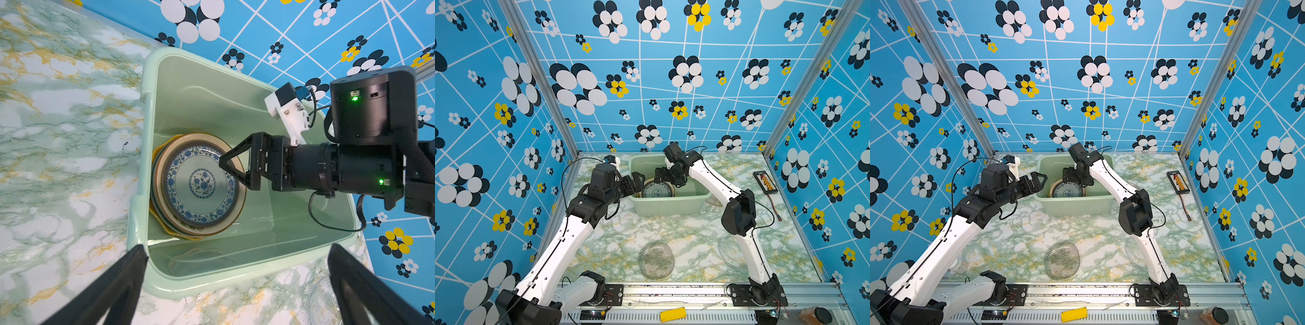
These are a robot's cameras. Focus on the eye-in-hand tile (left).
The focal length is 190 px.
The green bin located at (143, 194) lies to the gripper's left.
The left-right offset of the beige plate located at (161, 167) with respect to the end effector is five inches to the left.
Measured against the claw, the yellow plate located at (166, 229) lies left.
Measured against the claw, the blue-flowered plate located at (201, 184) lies left.
